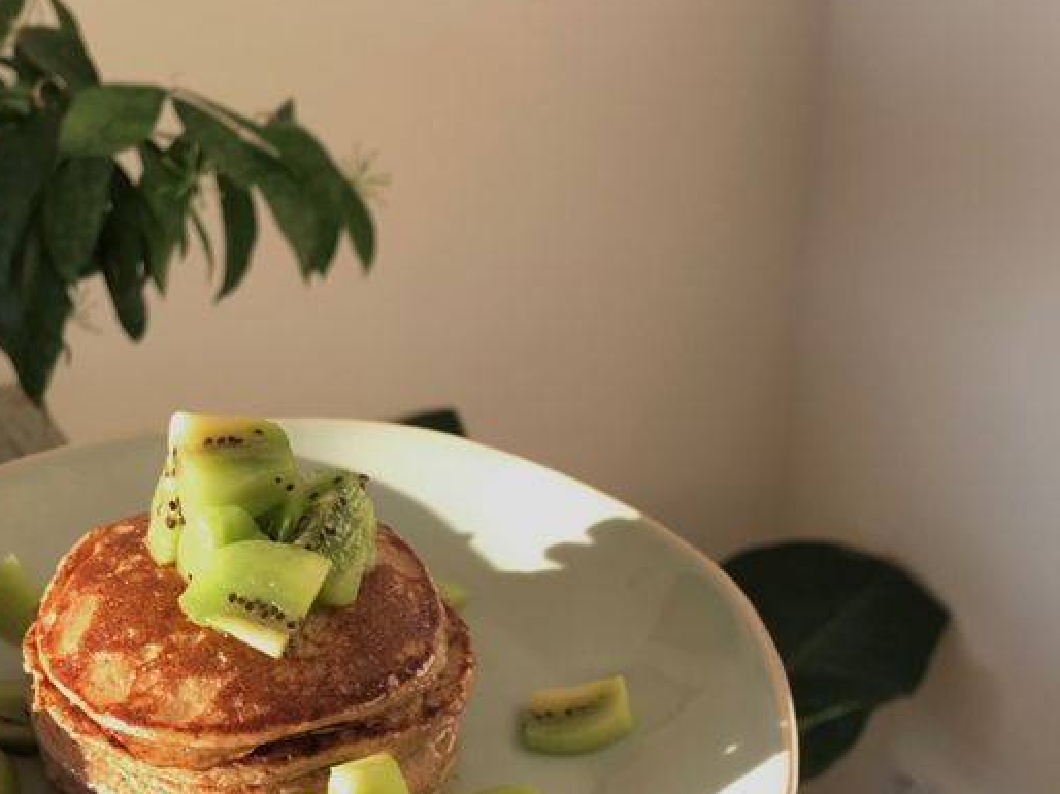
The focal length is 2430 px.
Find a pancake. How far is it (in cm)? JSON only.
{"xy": [234, 702], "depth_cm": 50.1}
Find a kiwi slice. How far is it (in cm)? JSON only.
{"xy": [256, 592], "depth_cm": 50.0}
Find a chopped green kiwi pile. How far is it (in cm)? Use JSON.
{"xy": [256, 528], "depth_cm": 51.2}
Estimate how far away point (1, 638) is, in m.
0.55
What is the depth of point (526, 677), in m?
0.55
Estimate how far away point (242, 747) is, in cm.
50.0
